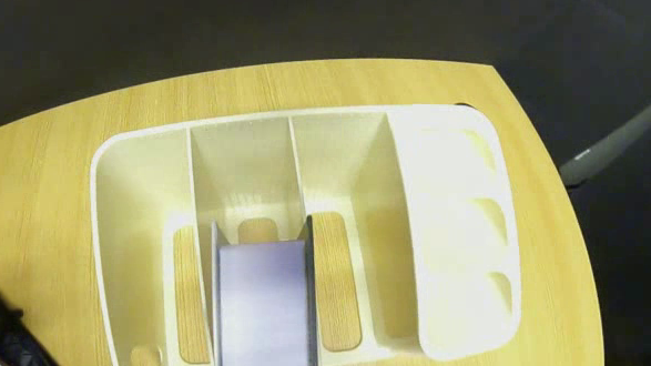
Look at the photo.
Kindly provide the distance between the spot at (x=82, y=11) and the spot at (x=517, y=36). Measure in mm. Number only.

594

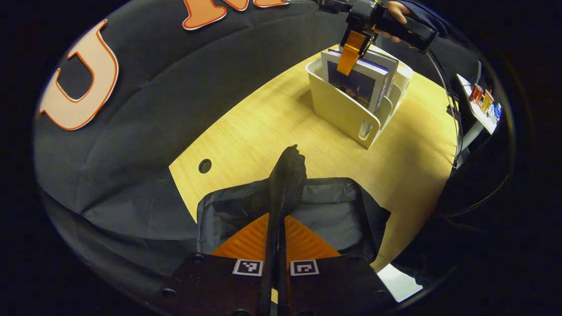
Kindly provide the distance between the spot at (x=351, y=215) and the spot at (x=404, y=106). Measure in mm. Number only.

493

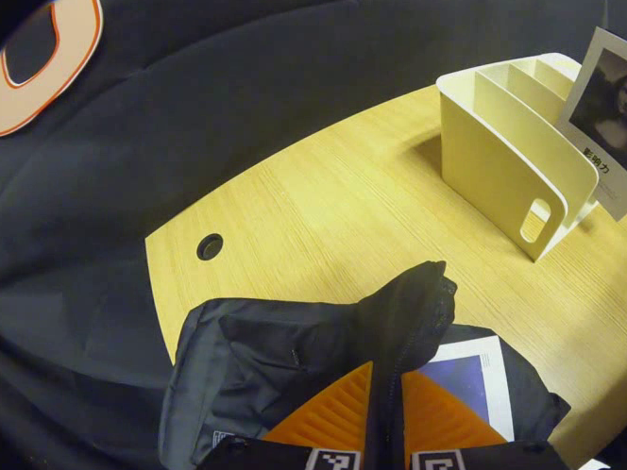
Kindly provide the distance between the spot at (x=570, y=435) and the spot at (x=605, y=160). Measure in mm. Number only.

403

